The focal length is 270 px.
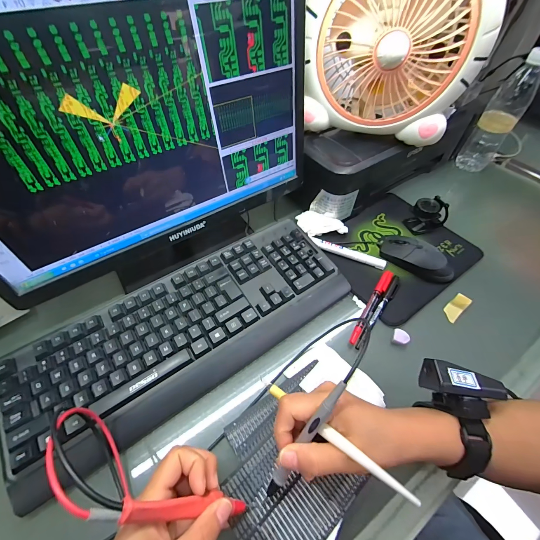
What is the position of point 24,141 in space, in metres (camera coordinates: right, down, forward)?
(-0.227, -0.120, 0.240)

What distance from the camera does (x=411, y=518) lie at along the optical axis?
287mm

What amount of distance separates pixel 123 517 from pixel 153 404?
134 mm

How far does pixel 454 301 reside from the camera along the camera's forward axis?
1.382ft

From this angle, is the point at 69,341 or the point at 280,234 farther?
the point at 280,234

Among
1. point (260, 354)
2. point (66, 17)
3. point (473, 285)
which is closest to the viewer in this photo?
point (66, 17)

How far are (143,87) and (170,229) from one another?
0.567ft

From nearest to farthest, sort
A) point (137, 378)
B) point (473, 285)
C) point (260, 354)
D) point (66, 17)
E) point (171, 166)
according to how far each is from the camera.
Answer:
1. point (66, 17)
2. point (137, 378)
3. point (260, 354)
4. point (473, 285)
5. point (171, 166)

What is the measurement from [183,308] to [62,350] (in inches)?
5.59

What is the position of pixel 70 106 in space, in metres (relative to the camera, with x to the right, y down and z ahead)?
(-0.187, -0.155, 0.243)

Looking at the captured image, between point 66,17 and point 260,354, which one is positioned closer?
point 66,17

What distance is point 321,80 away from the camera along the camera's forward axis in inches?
15.42

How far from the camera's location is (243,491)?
0.271 metres

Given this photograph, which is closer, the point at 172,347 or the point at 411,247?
the point at 172,347

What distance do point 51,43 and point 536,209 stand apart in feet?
3.096

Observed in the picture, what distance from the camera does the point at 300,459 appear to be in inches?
8.93

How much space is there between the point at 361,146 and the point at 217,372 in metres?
0.409

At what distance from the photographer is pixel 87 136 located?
10.36 inches

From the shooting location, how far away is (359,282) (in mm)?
433

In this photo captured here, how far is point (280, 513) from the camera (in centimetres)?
26.2

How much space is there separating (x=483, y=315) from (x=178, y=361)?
1.425 ft

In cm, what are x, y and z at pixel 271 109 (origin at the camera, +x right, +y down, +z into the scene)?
(0.2, -22.2, 35.9)

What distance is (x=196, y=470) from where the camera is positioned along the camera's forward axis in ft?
0.775
